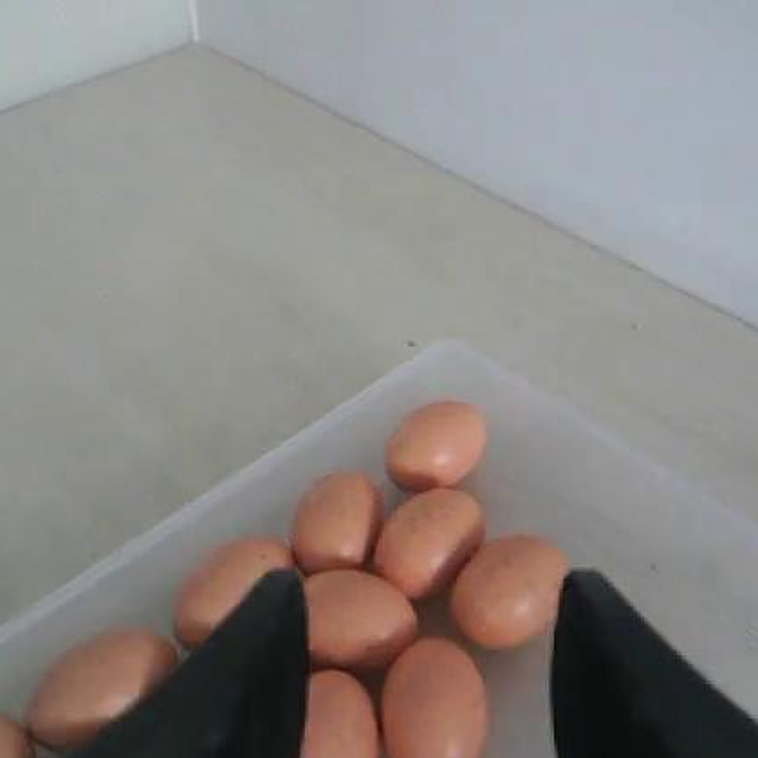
| fingertip distance (the eggs at pixel (428, 535)) (millimetres) | 275 |
